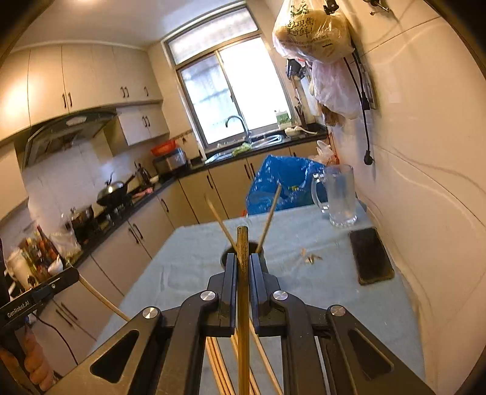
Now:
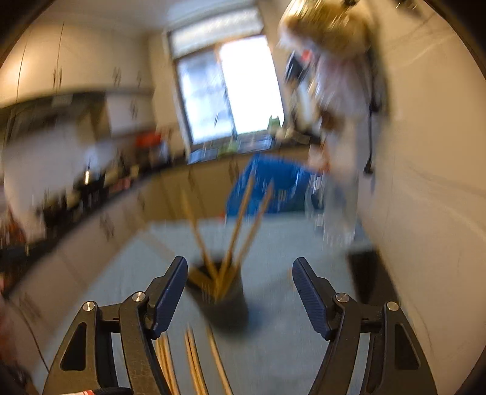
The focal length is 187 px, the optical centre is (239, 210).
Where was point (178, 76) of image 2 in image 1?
[183, 83]
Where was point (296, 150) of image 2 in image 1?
[307, 142]
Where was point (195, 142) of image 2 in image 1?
[209, 143]
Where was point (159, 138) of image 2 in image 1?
[174, 144]
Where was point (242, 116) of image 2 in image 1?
[251, 113]
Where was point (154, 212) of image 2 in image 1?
[178, 214]
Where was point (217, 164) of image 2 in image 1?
[233, 164]
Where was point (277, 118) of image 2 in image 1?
[285, 111]
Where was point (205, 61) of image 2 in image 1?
[207, 66]
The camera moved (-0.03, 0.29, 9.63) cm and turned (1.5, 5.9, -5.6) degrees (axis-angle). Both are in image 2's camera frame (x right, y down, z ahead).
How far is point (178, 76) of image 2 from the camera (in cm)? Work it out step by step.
In image 1: (183, 83)
Lens distortion: too large to triangulate
Estimated depth ≈ 172.0 cm
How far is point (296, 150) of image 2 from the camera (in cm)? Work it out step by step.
In image 1: (307, 142)
Lens distortion: too large to triangulate
Estimated depth ≈ 130.6 cm
